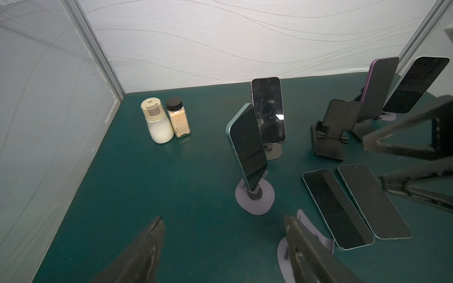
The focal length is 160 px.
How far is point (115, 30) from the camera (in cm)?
51.4
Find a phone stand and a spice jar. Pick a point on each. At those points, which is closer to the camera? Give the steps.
Phone stand: at (255, 201), depth ≈ 34.2 cm
Spice jar: at (177, 112), depth ≈ 41.6 cm
Depths: 34.2 < 41.6
Closer: phone stand
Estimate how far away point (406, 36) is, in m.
0.63
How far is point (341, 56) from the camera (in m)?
0.65
